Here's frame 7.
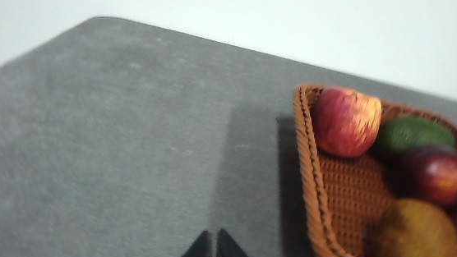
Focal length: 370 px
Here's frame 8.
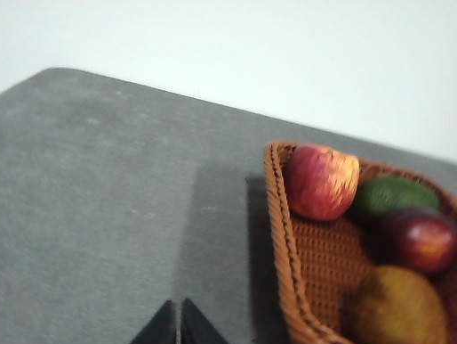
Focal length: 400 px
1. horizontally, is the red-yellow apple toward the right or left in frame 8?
right
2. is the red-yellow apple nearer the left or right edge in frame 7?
right
